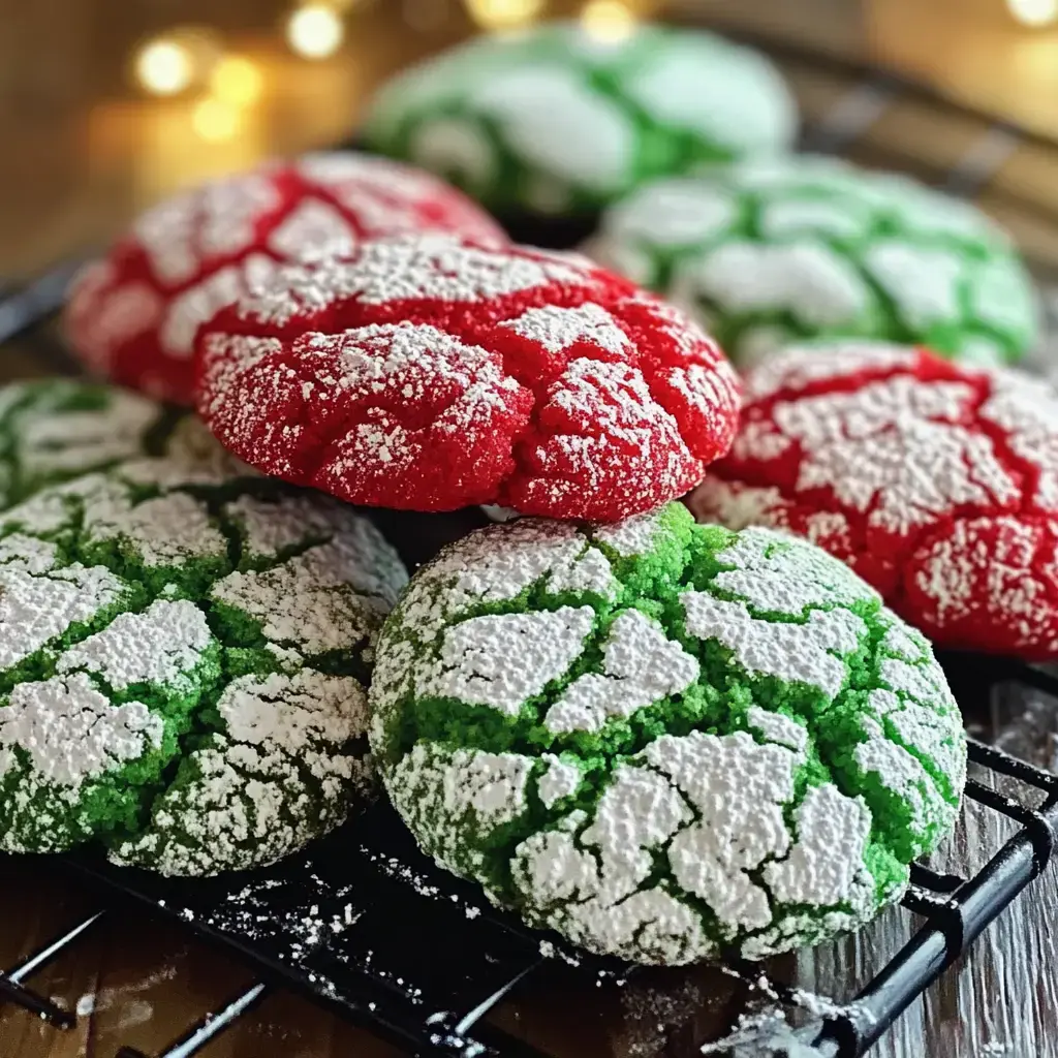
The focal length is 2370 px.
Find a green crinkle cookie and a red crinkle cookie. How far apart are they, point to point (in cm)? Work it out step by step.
Green crinkle cookie: at (666, 734), depth ≈ 25.5 cm
Red crinkle cookie: at (468, 380), depth ≈ 26.6 cm
Gap across the image ≈ 4.4 cm
Depth gap = 26.6 - 25.5 = 1.1 cm
Total distance = √(gap across the image² + depth gap²) = √(4.4² + 1.1²) = 4.5 cm
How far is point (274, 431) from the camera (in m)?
0.27
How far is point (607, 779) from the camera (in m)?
0.25
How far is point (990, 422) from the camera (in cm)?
30.3
